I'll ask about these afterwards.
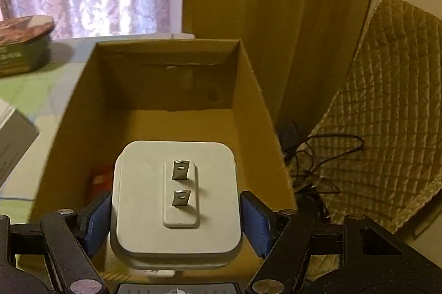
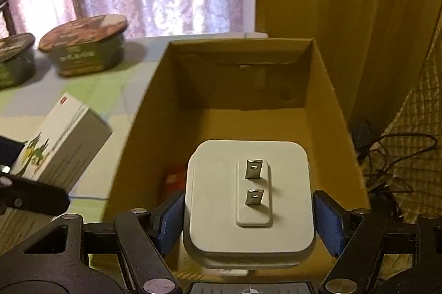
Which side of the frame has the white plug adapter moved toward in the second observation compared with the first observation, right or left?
right
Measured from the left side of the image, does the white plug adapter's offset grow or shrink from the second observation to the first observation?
shrink
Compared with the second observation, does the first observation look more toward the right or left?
right
